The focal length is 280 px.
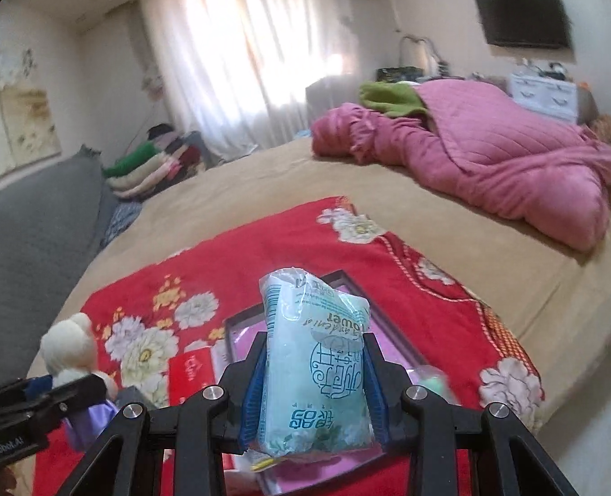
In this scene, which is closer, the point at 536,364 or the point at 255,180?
the point at 536,364

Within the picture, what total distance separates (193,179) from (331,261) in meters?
1.46

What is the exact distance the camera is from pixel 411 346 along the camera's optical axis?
12.08 inches

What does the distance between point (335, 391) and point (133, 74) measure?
3.15 meters

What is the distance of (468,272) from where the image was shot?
0.42m

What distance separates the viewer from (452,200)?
2.106 feet

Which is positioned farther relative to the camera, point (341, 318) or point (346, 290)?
point (346, 290)

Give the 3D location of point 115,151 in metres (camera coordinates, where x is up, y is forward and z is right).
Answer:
(0.947, 2.065, -1.802)

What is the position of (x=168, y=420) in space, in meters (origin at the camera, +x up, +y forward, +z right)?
(-0.051, 0.065, -0.043)

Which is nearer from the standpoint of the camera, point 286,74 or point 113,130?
point 113,130

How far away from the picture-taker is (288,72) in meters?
2.47

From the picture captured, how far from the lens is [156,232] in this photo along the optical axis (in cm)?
104.2

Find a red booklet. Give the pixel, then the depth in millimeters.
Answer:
[191,372], 293 millimeters

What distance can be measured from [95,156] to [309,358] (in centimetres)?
222.7

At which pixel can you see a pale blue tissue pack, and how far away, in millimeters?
[317,365], 92 millimeters

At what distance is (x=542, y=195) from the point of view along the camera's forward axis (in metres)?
0.39

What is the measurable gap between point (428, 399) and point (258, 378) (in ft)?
0.18

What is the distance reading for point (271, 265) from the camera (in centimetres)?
59.8

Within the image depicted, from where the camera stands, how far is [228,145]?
2602mm
